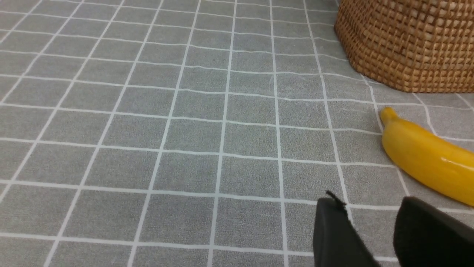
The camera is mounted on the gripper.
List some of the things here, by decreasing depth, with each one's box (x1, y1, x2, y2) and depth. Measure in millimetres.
- brown wicker basket: [334, 0, 474, 93]; 307 mm
- yellow squash: [380, 107, 474, 206]; 235 mm

